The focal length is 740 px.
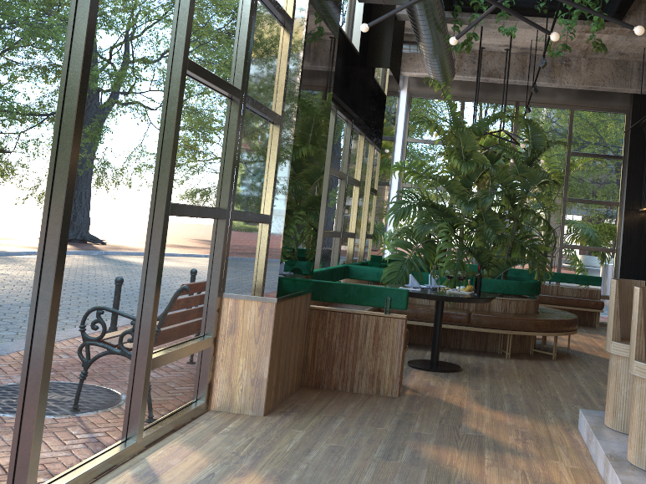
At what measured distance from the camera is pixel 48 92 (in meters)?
3.13

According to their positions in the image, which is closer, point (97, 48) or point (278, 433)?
point (97, 48)

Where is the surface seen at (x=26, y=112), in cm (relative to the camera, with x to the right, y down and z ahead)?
(-113, -50, 300)

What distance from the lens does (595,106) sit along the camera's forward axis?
12.3 meters

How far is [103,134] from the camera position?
3.57 metres

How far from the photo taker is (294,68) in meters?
5.09

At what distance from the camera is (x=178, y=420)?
15.5 ft

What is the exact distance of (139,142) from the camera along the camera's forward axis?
12.9 feet

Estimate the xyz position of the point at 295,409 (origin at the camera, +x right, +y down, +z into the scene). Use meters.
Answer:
(-0.18, 1.16, 5.38)

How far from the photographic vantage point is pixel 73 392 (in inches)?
143

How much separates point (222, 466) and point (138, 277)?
3.55 feet

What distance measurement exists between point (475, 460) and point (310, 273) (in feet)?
7.02

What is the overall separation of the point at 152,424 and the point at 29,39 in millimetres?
2395

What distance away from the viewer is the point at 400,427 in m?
5.06

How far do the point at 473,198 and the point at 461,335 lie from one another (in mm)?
1630

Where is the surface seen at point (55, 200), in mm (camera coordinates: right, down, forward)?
(-1092, -180, 3240)

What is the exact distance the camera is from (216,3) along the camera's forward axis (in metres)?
4.65

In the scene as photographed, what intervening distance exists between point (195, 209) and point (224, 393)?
1.35 metres

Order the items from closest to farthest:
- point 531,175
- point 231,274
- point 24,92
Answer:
point 24,92 < point 231,274 < point 531,175

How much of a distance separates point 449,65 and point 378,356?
5.17m

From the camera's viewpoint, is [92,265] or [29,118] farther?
[92,265]

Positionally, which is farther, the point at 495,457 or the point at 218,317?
the point at 218,317

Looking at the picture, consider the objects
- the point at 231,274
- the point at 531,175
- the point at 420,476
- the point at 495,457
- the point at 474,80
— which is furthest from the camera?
the point at 474,80
